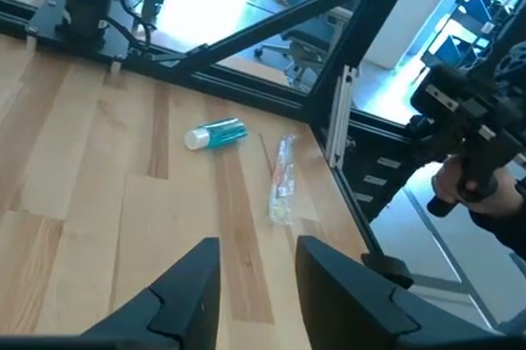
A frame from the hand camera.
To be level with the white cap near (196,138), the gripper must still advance 0.36 metres.
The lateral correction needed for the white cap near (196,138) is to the left.
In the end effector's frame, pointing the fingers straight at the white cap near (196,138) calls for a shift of 0.05 metres to the left and 0.06 metres down.
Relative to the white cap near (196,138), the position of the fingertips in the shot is lower.
